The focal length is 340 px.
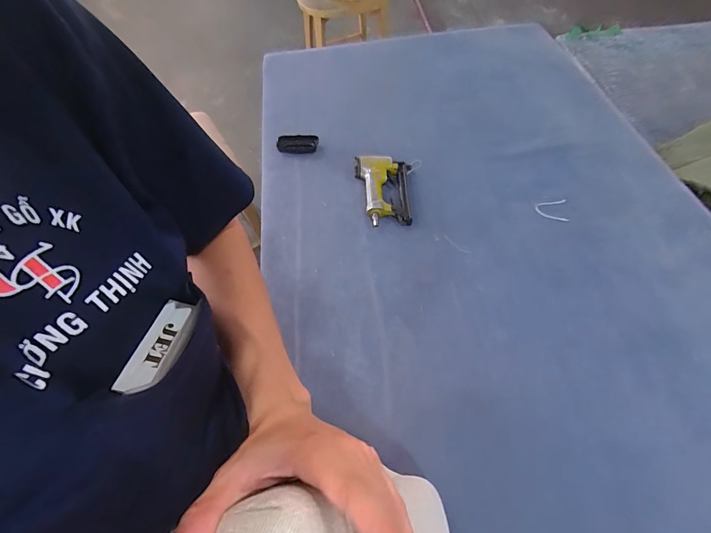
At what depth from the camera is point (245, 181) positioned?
0.340m

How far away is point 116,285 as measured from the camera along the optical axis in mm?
172

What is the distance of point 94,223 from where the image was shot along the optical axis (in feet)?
0.559

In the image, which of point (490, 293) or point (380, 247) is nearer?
point (490, 293)

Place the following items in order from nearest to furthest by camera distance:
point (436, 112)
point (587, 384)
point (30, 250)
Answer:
point (30, 250), point (587, 384), point (436, 112)

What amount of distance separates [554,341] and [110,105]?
704 mm

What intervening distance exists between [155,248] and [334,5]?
253.9cm

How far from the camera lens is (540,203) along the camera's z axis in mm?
816

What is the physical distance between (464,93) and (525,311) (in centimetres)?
73.3

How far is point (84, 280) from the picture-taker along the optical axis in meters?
0.160

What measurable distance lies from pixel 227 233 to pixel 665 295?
0.827 meters

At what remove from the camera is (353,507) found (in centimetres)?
16.4

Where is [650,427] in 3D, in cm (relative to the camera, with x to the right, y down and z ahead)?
(47.5, 25.9, 54.5)

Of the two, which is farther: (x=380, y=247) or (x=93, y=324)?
(x=380, y=247)

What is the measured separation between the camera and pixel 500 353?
2.016ft

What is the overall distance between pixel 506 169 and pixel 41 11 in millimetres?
916

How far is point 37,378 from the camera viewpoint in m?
0.143

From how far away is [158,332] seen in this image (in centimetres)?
19.9

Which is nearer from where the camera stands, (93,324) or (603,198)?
(93,324)

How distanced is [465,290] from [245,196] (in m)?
0.476

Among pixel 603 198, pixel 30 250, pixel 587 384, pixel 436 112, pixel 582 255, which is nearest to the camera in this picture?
pixel 30 250

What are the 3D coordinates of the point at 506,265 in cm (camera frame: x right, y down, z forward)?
(31.5, -0.2, 70.6)

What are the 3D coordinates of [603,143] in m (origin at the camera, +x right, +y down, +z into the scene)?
(0.694, -0.345, 0.948)
